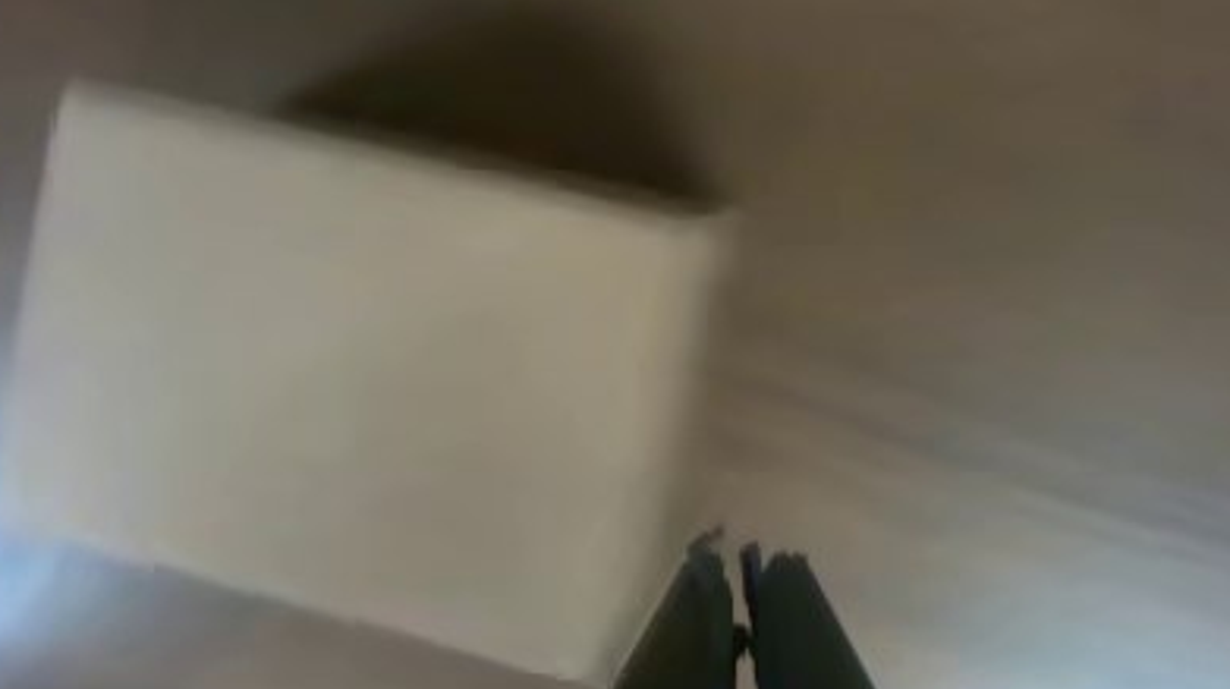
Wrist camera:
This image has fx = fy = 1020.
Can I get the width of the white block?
13.4 centimetres
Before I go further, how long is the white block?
20.2 centimetres
